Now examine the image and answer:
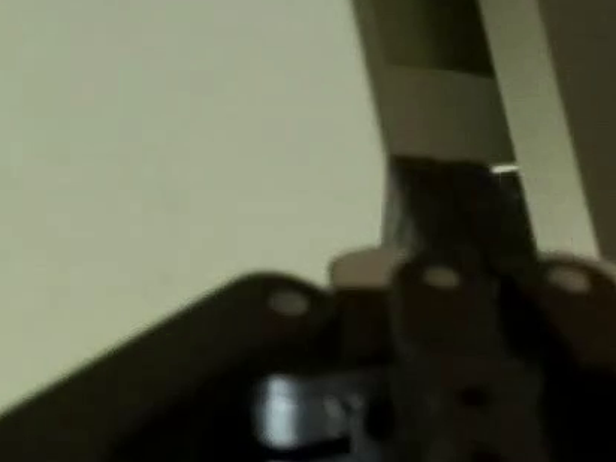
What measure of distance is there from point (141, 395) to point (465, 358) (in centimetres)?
3.1

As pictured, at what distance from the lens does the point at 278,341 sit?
0.115m

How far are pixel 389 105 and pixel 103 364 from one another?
17.8cm

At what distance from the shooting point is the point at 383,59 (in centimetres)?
27.9

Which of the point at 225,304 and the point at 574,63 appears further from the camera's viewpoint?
the point at 574,63

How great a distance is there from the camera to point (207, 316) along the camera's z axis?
118 mm

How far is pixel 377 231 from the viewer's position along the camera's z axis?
0.910 ft

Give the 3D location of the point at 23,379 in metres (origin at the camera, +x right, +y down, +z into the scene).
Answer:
(-0.086, 0.044, 0.329)

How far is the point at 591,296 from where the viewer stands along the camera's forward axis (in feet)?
0.420

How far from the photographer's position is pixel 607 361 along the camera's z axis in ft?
0.367

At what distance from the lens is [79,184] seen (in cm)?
31.8

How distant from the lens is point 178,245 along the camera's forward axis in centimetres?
30.4

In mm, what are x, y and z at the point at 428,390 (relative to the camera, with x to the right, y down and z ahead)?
(11, 14, 101)

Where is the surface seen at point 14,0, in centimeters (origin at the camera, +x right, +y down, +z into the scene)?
(-9.0, -7.0, 32.5)

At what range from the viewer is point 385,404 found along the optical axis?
0.127 metres

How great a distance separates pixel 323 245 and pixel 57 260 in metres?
0.087

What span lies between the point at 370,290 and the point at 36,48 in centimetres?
21.8

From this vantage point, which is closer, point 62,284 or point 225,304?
point 225,304

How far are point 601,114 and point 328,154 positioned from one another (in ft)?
0.262
